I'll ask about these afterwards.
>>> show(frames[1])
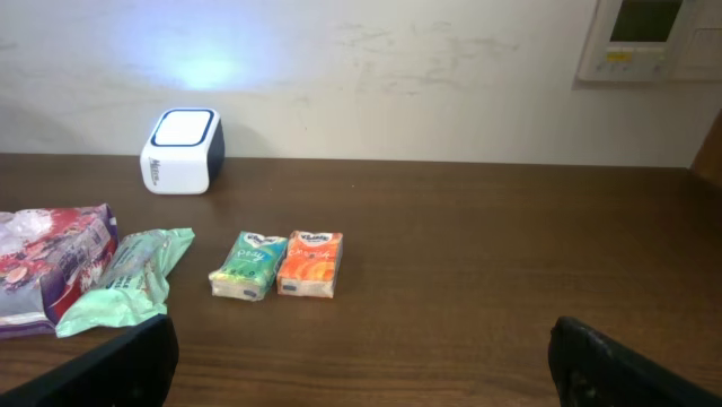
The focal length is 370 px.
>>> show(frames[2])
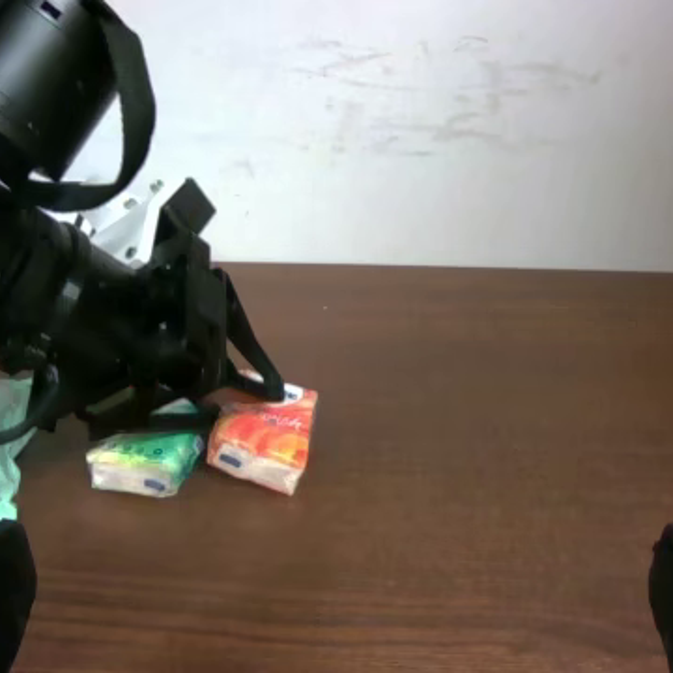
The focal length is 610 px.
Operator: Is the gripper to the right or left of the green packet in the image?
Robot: right
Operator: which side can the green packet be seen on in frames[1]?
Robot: left
